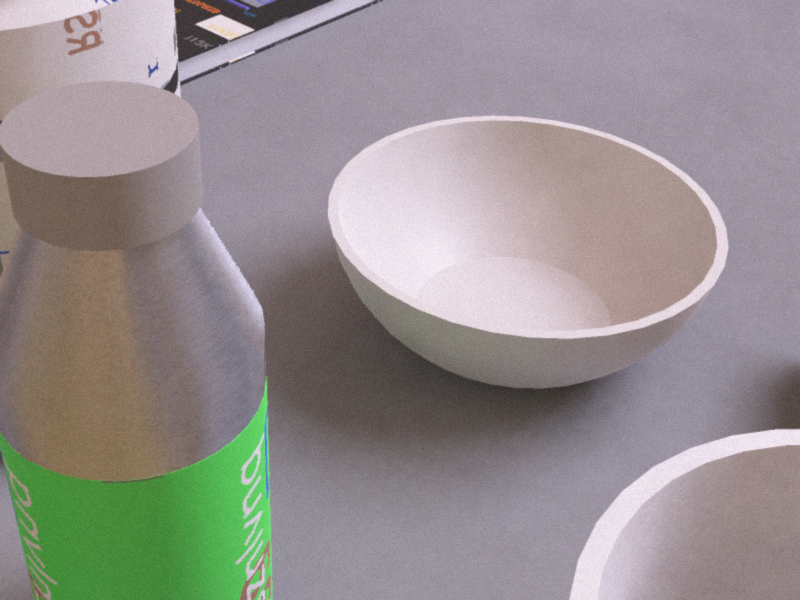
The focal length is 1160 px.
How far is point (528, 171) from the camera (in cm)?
37.7
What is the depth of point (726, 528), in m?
0.159
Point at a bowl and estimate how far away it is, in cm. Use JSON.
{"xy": [525, 247], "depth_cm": 37.6}
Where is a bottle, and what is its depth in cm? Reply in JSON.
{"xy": [128, 358], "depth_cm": 18.1}
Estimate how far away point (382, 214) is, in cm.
35.8
